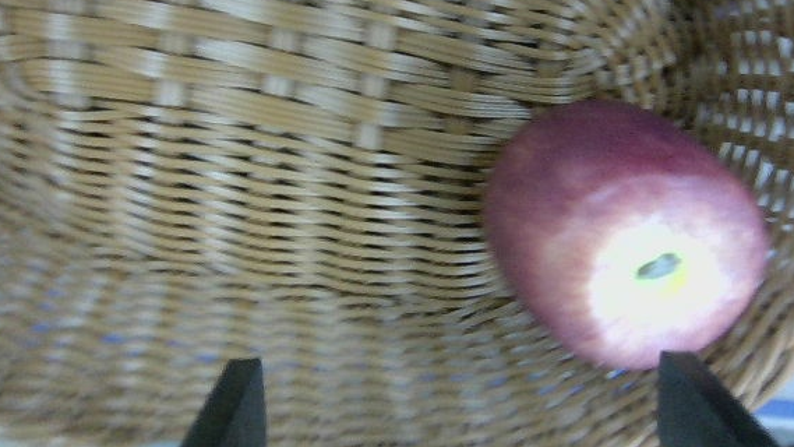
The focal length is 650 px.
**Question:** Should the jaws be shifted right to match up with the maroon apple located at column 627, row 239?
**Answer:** yes

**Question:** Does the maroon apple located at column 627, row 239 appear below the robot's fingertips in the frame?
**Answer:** no

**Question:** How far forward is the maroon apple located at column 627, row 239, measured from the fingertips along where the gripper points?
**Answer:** 15mm

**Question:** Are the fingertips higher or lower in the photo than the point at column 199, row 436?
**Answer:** higher

